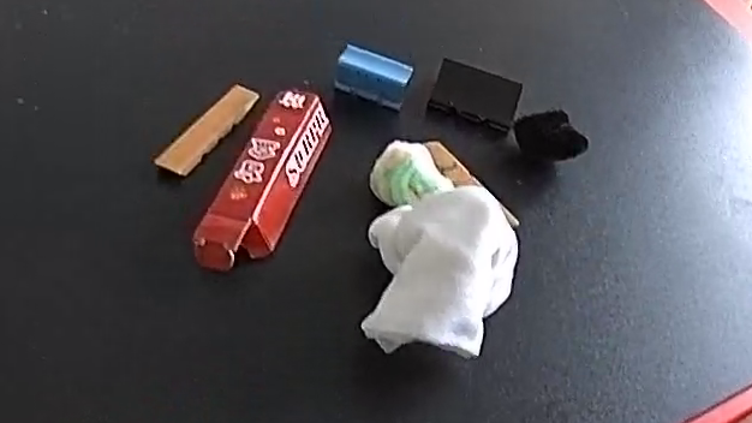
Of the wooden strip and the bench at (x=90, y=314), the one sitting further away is the wooden strip.
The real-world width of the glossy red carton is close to 2.7 cm.
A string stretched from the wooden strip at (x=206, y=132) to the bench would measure 9.5 cm.
